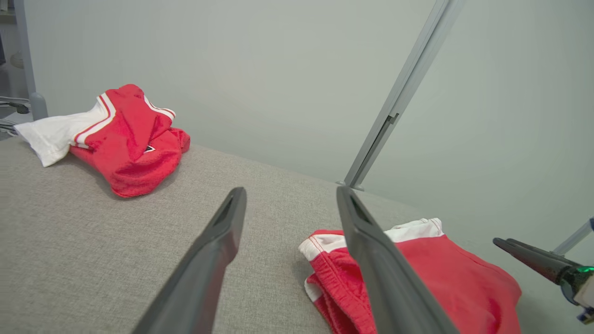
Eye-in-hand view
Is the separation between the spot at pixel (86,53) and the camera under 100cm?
yes
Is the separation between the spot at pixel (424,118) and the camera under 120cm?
yes
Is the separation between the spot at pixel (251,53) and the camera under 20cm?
no
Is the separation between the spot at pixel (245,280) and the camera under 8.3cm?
no
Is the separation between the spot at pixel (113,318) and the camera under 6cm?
no
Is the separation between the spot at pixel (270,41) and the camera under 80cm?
yes
